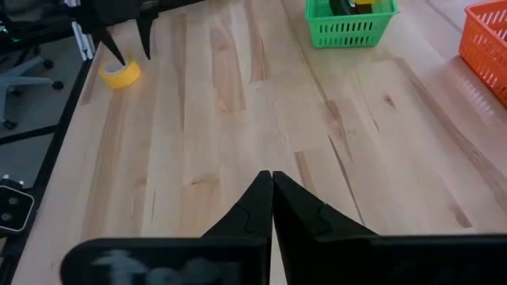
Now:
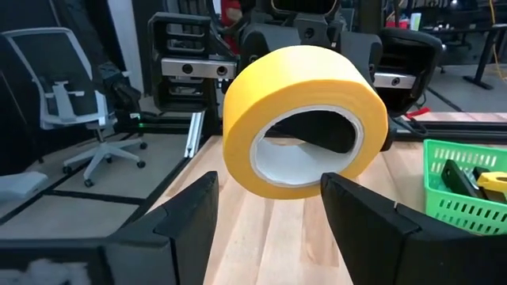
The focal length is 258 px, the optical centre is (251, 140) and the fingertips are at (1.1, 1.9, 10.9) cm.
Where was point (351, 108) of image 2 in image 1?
out of view
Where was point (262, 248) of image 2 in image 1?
[183, 116]
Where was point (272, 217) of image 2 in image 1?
[186, 88]
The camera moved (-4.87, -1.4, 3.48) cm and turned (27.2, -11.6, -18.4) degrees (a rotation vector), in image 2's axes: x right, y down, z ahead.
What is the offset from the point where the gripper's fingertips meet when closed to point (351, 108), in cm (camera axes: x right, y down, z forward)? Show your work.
Same point in image 1: out of view, so can't triangulate
Depth by eye: about 9.2 cm
Right of the camera = (x - centre x) * depth / focal length = (351 - 251) * 9.2 / 258 = 3.6 cm
Down from the camera = (y - centre y) * depth / focal length = (108 - 140) * 9.2 / 258 = -1.1 cm
Offset = (right, down, depth) - fingertips = (3.6, -1.1, 9.2) - (1.1, 1.9, 10.9) = (2.5, -3.0, -1.7) cm
Between the fingers? no
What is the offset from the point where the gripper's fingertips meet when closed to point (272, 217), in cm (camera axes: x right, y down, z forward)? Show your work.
Same point in image 1: (186, 88)
Lens distortion: small
With the camera's turn undone = (186, 88) rotated by (-27.2, 11.6, 18.4) degrees = (239, 202)
Parallax in x = 239 - 272 = -33 px
Pixels from centre = 239 - 251 = -12 px
Depth = (focal length * move right - pixels from centre * move ahead) / parallax = (258 * (-4.87) - (-12) * 3.48) / (-33) = (-1256.46 - (-41.76)) / (-33) = -1214.7 / (-33) = 36.8 cm
Right of the camera = (x - centre x) * depth / focal length = (272 - 251) * 36.8 / 258 = 3.0 cm
Down from the camera = (y - centre y) * depth / focal length = (217 - 140) * 36.8 / 258 = 11.0 cm
Offset = (right, down, depth) - fingertips = (3.0, 11.0, 36.8) - (1.1, 1.9, 10.9) = (1.9, 9.1, 25.9) cm
Between the fingers? no
